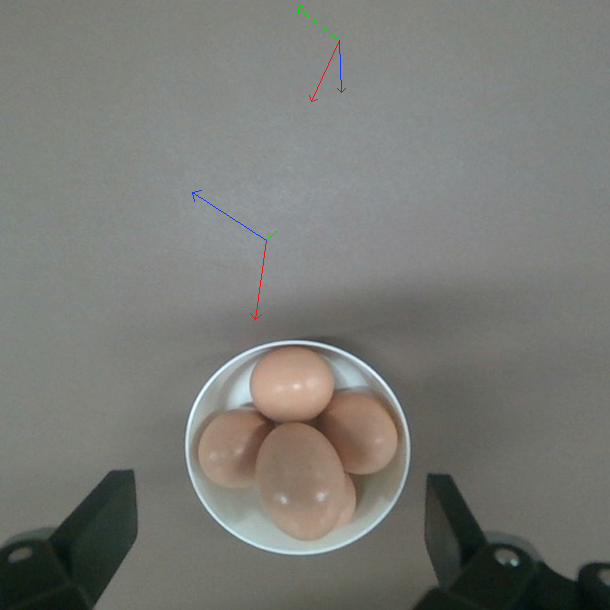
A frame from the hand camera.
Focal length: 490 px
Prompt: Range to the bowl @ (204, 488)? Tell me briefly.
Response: 10.5 in from the camera.

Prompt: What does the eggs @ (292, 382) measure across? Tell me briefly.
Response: Around 1.7 in across.

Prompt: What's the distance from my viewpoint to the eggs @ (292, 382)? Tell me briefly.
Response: Depth: 10.0 in.

